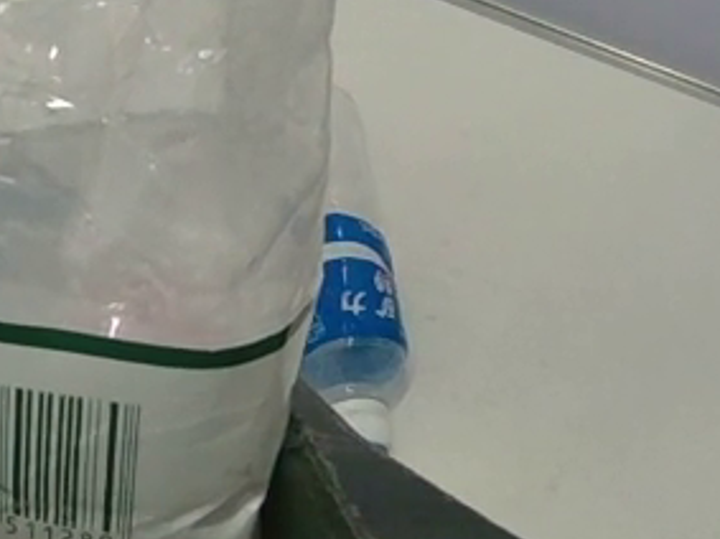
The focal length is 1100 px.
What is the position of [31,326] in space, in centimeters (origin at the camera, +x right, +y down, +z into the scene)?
(-2.8, 0.5, 9.2)

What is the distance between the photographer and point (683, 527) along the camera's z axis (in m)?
0.55

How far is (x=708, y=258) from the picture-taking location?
0.67 m

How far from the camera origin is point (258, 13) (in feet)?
0.31

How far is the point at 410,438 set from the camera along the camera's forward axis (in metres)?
0.55

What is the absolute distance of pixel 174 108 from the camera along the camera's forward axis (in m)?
0.09

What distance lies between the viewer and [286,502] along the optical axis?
10.4 cm

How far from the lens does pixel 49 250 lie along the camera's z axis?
0.09 meters

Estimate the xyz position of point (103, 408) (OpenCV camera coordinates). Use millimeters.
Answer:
(-22, 12, 94)

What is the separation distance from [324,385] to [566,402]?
126mm

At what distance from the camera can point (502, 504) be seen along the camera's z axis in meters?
0.54

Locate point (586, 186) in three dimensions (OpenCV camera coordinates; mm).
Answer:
(129, -50, 698)

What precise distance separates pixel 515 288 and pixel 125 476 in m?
0.54

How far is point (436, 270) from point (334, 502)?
0.54m

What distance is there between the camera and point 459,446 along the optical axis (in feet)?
1.81

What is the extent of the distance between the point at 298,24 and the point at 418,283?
527mm

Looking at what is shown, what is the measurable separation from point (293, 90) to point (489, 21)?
2.401 ft

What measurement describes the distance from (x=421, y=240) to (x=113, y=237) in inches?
21.88
